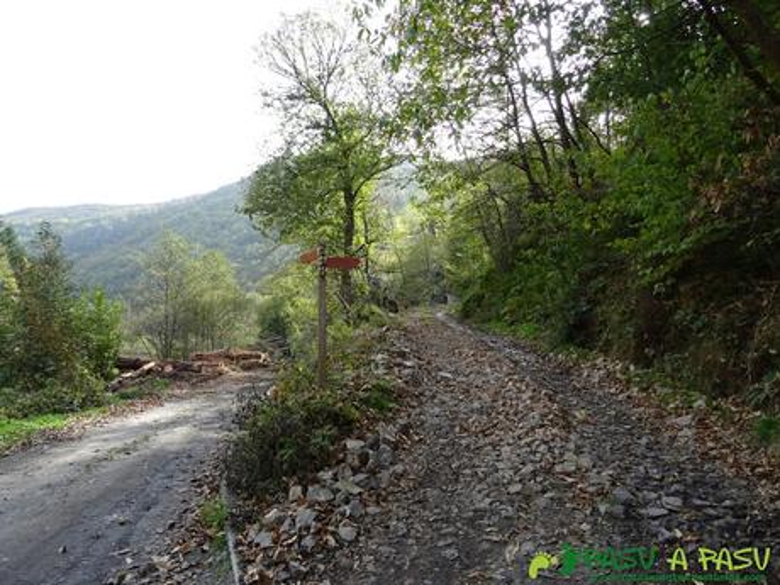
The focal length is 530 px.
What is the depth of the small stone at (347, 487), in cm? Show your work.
Endpoints: (335, 483), (362, 491)
Real size: about 32.1 cm
Apparent size = sqrt((362 - 335)^2 + (491 - 483)^2) = 28 px
Depth = focal length * real size / apparent size = 530 * 32.1 / 28 = 607.6 cm
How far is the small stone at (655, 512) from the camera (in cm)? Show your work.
Endpoints: (641, 513), (668, 510)
Real size: about 22.5 cm
Apparent size = sqrt((668 - 641)^2 + (513 - 510)^2) = 27 px
Depth = focal length * real size / apparent size = 530 * 22.5 / 27 = 441.7 cm
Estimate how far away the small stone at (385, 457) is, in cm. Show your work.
Endpoints: (384, 444), (384, 468)
Real size: about 29.0 cm
Apparent size = 468 - 444 = 24 px
Depth = focal length * real size / apparent size = 530 * 29.0 / 24 = 640.4 cm
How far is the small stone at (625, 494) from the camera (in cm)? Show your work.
Endpoints: (612, 495), (634, 495)
Real size: about 19.2 cm
Apparent size = 634 - 612 = 22 px
Depth = focal length * real size / apparent size = 530 * 19.2 / 22 = 462.5 cm
